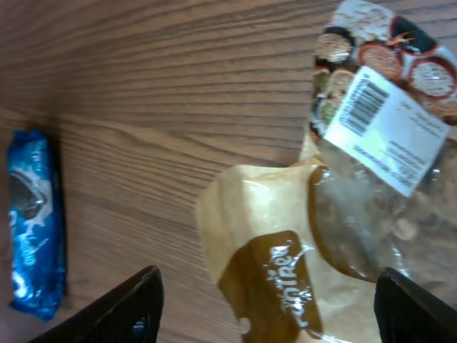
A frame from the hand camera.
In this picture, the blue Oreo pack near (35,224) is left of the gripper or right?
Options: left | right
left
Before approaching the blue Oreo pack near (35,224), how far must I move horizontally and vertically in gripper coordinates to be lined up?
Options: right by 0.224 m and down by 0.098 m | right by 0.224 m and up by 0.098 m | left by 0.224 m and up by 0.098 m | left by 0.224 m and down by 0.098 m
left by 0.224 m and down by 0.098 m
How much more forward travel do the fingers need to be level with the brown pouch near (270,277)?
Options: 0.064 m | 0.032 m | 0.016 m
0.064 m
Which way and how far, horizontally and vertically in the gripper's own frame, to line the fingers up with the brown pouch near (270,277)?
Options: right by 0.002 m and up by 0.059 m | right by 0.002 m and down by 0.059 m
right by 0.002 m and down by 0.059 m
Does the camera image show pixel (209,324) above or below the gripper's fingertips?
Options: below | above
below
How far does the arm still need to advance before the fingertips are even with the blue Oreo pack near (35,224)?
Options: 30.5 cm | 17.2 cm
17.2 cm
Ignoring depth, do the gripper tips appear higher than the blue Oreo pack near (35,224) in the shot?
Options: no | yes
no
